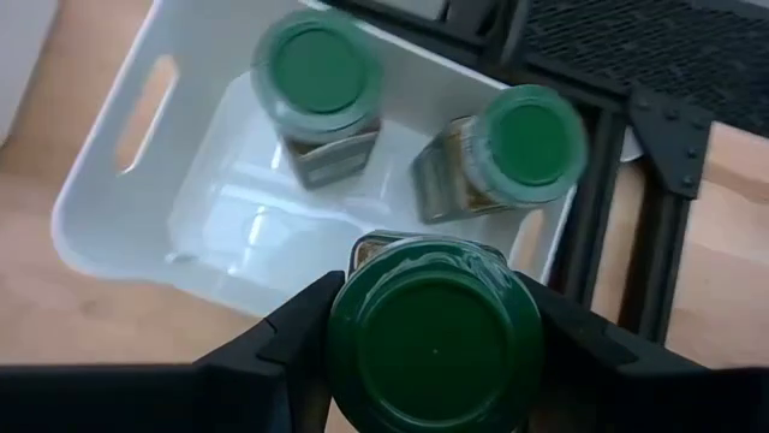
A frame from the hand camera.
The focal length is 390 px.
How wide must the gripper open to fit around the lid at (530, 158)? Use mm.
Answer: That'd be about 44 mm.
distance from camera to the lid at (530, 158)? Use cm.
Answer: About 14.0 cm from the camera.
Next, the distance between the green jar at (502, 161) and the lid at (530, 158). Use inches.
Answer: Roughly 0.4 in.
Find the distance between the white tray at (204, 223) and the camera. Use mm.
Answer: 227 mm, roughly.
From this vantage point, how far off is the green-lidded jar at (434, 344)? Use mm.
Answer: The green-lidded jar at (434, 344) sits about 72 mm away.
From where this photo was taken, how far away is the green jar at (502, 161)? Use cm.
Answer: 13.9 cm from the camera.
